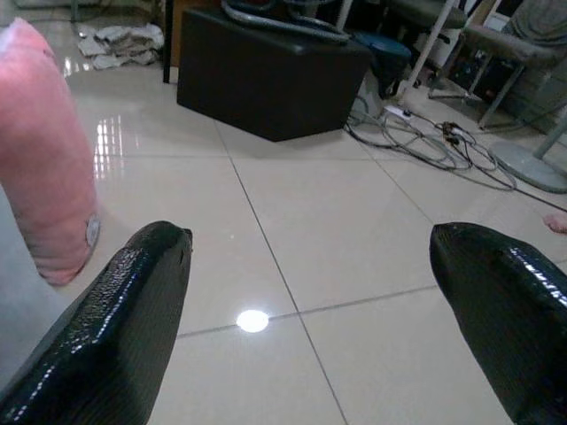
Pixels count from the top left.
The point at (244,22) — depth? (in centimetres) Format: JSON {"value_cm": 99.9}
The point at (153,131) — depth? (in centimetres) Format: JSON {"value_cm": 104.1}
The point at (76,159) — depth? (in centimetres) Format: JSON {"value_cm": 55.9}
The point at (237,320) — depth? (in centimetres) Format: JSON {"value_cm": 66.8}
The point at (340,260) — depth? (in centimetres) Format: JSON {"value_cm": 84.5}
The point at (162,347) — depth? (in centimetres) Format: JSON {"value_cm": 7.7}
